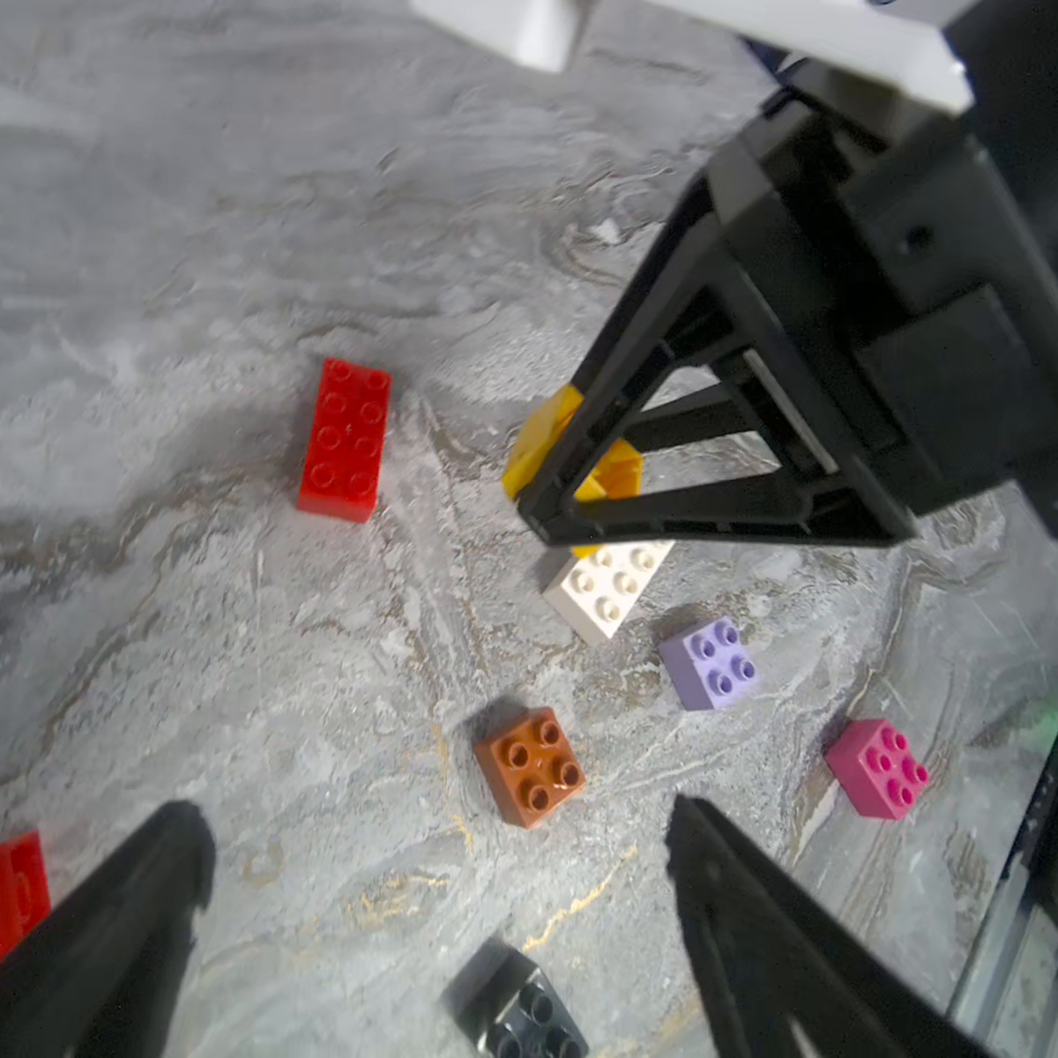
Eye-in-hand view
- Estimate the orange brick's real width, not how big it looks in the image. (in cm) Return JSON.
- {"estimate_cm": 3.5}
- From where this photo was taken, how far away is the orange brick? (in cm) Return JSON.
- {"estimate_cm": 22.7}
